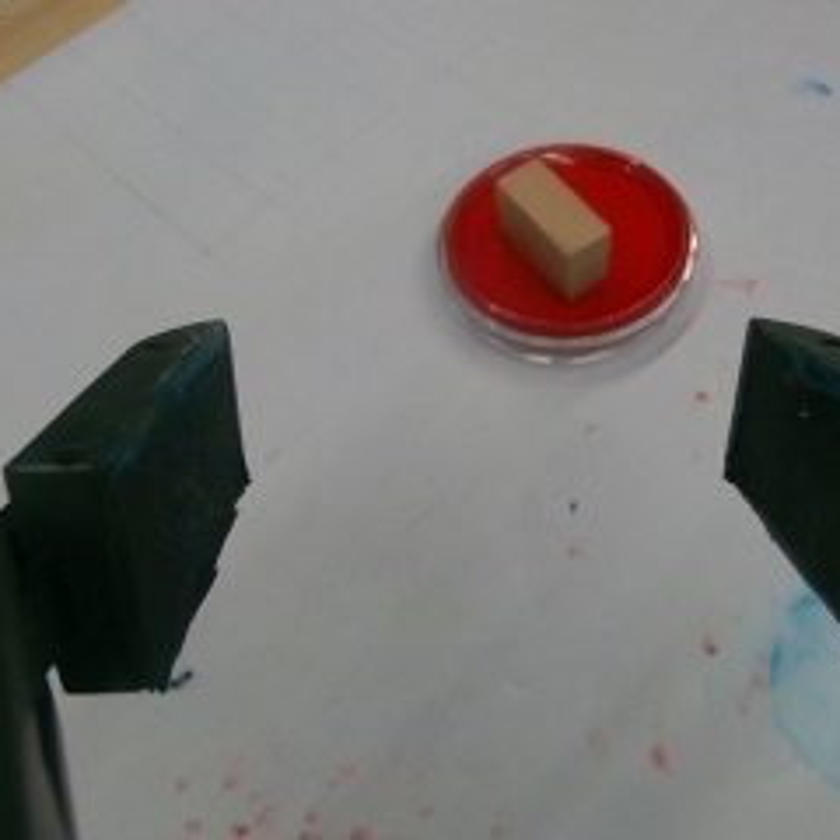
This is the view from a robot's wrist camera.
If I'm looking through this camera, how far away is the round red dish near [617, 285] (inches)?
8.9 inches.
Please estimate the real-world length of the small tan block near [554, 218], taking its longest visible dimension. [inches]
1.6 inches.
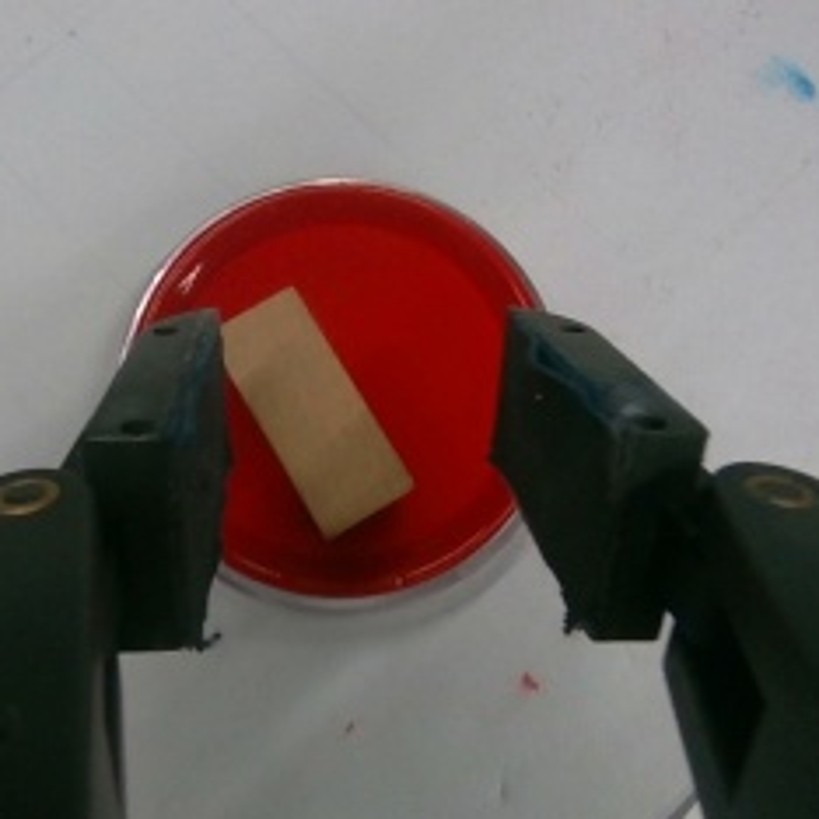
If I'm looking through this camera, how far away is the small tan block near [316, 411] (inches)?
4.3 inches.
